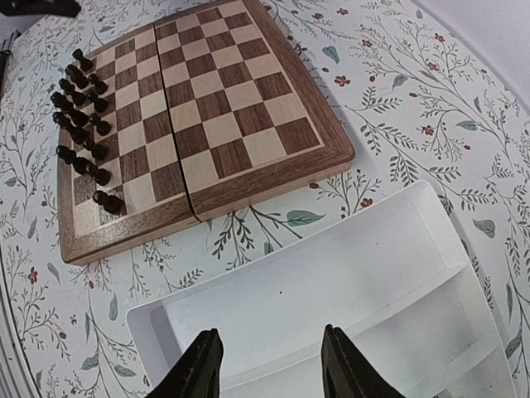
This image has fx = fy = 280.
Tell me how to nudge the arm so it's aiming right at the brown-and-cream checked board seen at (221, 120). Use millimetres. Left 41mm; up 45mm
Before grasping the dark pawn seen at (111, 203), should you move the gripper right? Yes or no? No
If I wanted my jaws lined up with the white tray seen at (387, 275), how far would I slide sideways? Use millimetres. Right 99mm
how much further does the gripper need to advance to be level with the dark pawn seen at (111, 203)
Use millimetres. 133mm
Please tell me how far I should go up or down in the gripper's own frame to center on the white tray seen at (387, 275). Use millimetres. Down 63mm
